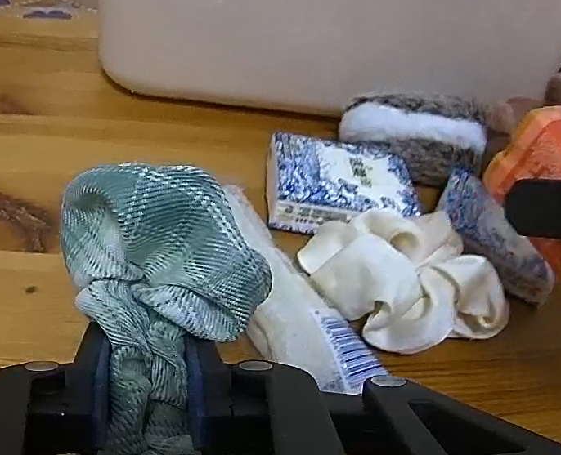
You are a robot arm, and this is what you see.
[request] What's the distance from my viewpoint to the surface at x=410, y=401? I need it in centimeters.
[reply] 9.5
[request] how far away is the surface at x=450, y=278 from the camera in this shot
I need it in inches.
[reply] 8.4
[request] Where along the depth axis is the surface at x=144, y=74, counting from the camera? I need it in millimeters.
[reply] 301
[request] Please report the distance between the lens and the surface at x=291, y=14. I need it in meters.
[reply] 0.283
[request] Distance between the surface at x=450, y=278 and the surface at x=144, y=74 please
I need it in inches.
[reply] 7.3
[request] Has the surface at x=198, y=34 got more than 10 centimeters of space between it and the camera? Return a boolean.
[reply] true
